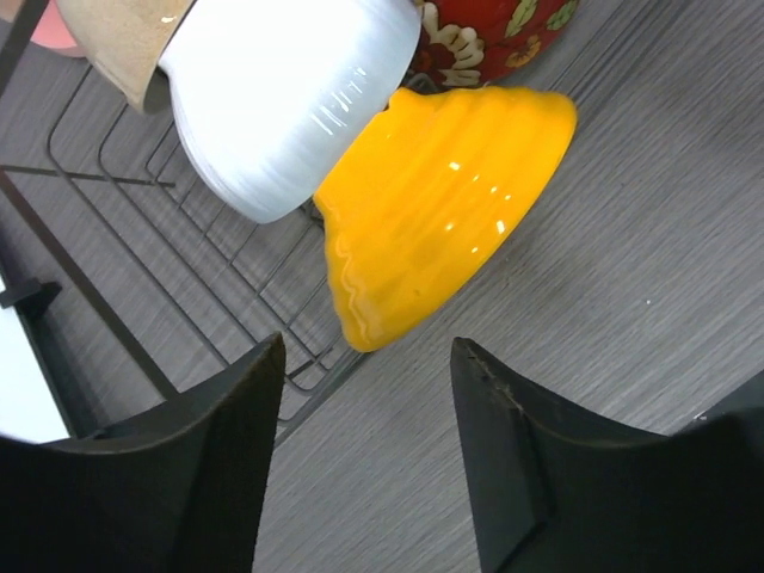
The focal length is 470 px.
Operator: How much does the yellow-orange bowl at x=430, y=215 measure along its longest side (metres)? Roughly is fine. Return JSON.
Robot: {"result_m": 0.10}
Operator: Along the viewing direction, how far away is the yellow-orange bowl at x=430, y=215 (metres)? Roughly is fine. Return JSON.
Robot: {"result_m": 0.15}
Operator: The white bowl at x=287, y=96 is how far from the camera (metres)? Roughly is fine. Return JSON.
Robot: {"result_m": 0.16}
